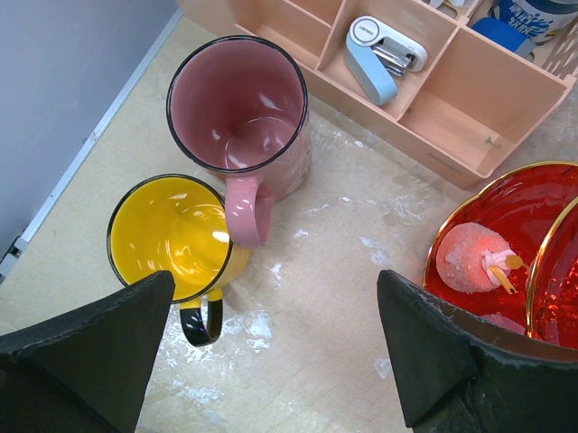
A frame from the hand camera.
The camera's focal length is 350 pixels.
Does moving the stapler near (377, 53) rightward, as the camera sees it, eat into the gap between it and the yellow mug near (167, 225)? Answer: no
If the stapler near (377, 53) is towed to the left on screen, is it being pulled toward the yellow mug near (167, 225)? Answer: yes
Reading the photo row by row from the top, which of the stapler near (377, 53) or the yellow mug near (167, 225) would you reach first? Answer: the stapler
